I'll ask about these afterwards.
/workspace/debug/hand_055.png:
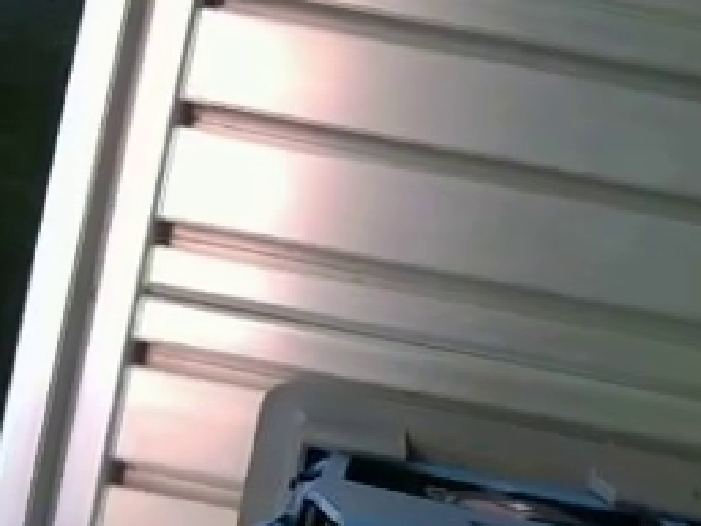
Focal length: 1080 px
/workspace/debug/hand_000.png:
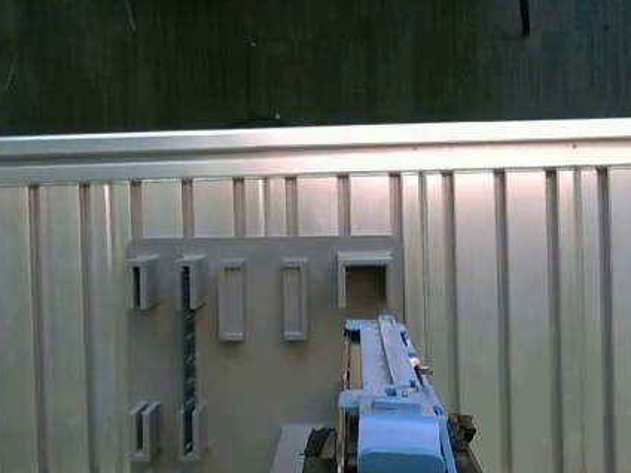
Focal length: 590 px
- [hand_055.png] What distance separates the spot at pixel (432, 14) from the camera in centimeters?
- Around 35.7cm
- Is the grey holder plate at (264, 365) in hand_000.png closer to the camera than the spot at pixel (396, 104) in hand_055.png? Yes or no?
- No
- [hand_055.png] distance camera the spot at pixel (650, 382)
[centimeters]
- Around 34.7cm
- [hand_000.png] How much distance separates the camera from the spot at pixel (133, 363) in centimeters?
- Around 45.7cm
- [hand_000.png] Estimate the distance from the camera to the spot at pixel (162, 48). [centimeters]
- Around 127.3cm
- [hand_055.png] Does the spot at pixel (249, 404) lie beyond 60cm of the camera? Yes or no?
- No
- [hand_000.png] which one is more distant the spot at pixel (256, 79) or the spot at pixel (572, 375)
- The spot at pixel (256, 79)
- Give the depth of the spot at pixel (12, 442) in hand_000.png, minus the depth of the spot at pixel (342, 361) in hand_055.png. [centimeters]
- 12.1cm
